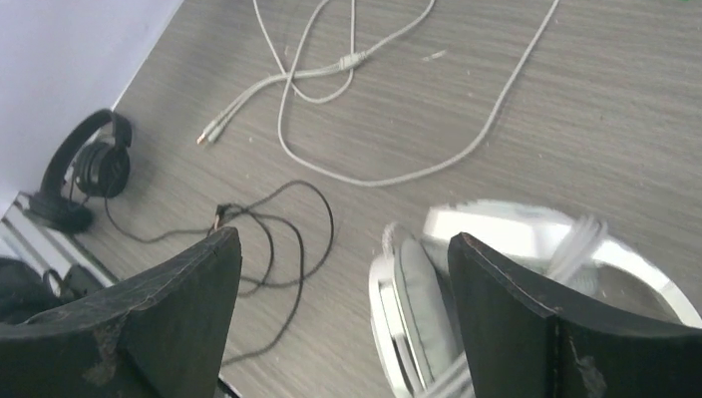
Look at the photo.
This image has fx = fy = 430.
In this photo, does pixel [537, 280] lie less than 10 inches from the point the shot was taken from? True or false?
true
In this photo, does pixel [455, 152] lie less than 8 inches from the point the shot was taken from? True or false?
false
In this photo, does pixel [606, 180] lie less than 5 inches from the point the shot was taken from? True or false?
false
In this photo, does pixel [428, 94] lie less than 30 inches from the point the shot was taken from? True or false?
true
In this photo, does pixel [136, 285] lie less than 5.6 inches from the point the shot was taken from? True or false?
true
In this photo, does pixel [432, 66] lie less than 30 inches from the point the shot was taken from? True or false?
true
What's the distance from my viewpoint to pixel [547, 8]?
15.5 inches
